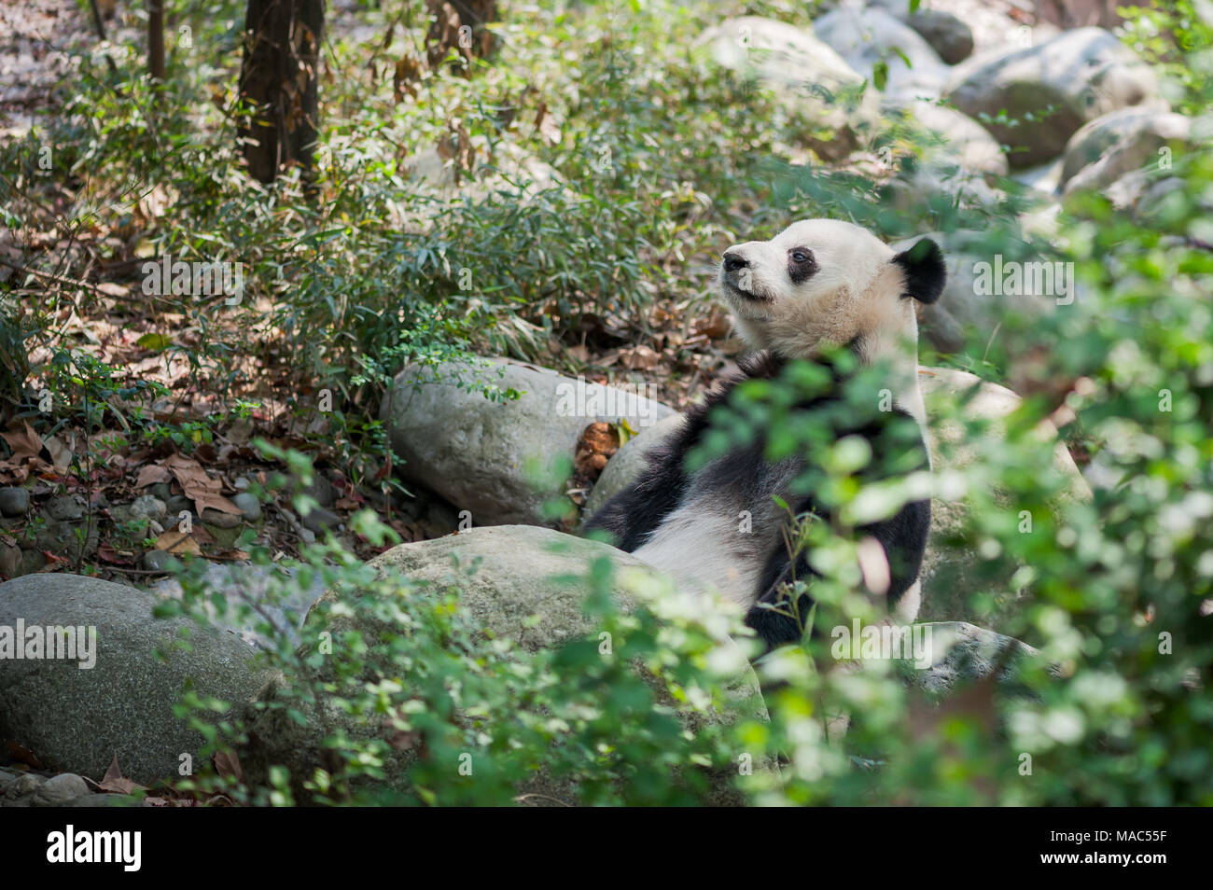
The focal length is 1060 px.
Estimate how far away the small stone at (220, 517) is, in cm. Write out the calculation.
Endpoints: (199, 515), (241, 523)
Actual size ~ 20.2 cm
Size in the image = sqrt((241 - 199)**2 + (523 - 515)**2) = 43 px
Distance from the camera = focal length * actual size / size in the image = 1060 * 20.2 / 43 = 498.0 cm
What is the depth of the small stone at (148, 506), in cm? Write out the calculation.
Endpoints: (129, 507), (168, 512)
Actual size ~ 18.2 cm
Size in the image = sqrt((168 - 129)**2 + (512 - 507)**2) = 39 px
Distance from the camera = focal length * actual size / size in the image = 1060 * 18.2 / 39 = 494.7 cm
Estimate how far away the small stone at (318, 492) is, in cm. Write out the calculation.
Endpoints: (310, 480), (334, 502)
Actual size ~ 16.9 cm
Size in the image = sqrt((334 - 310)**2 + (502 - 480)**2) = 33 px
Distance from the camera = focal length * actual size / size in the image = 1060 * 16.9 / 33 = 542.8 cm
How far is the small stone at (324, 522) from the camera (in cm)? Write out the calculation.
Endpoints: (302, 521), (340, 521)
Actual size ~ 19.1 cm
Size in the image = 340 - 302 = 38 px
Distance from the camera = focal length * actual size / size in the image = 1060 * 19.1 / 38 = 532.8 cm
